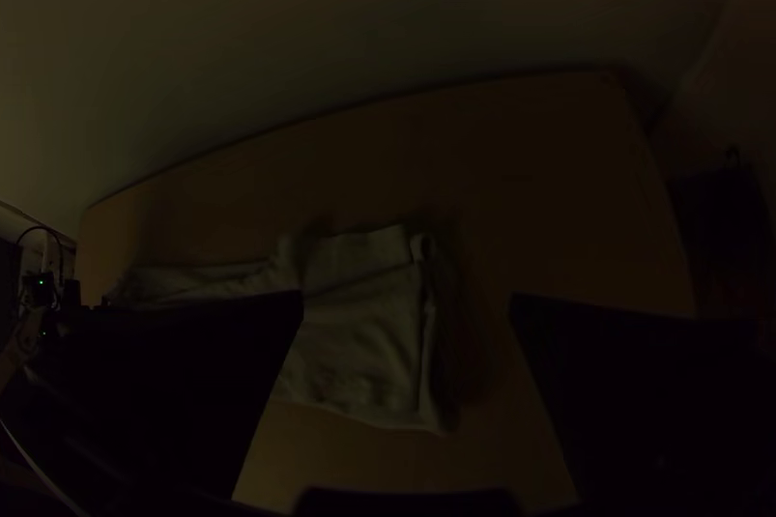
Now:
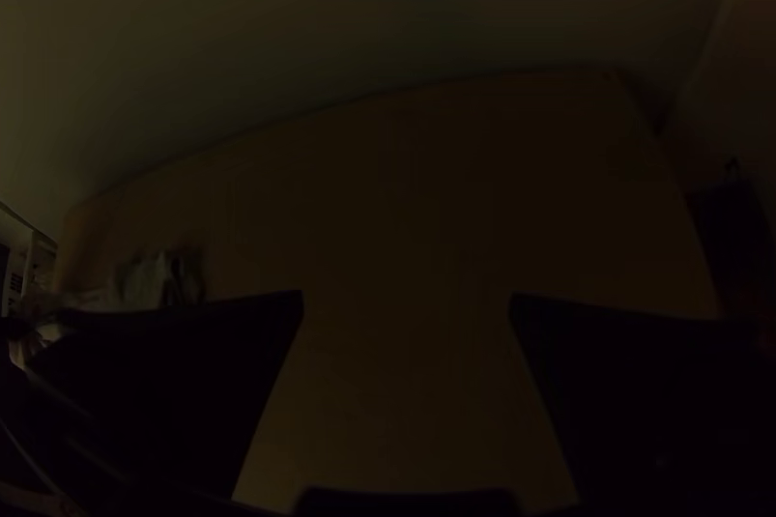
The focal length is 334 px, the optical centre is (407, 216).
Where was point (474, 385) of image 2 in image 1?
[475, 366]
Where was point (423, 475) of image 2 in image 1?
[432, 444]
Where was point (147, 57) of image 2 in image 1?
[158, 69]
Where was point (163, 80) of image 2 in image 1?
[176, 88]
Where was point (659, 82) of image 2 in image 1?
[660, 76]
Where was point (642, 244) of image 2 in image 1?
[628, 244]
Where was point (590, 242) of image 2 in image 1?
[581, 242]
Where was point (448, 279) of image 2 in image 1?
[453, 275]
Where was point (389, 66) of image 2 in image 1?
[396, 67]
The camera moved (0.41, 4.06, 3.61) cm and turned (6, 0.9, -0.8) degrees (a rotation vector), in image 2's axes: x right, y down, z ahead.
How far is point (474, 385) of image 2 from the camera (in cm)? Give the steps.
Same point in image 1: (475, 366)
Lens distortion: too large to triangulate
Depth by eye ~ 26.0 cm
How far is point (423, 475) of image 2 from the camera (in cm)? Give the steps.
Same point in image 1: (432, 444)
Lens distortion: too large to triangulate
Depth by eye ~ 23.0 cm
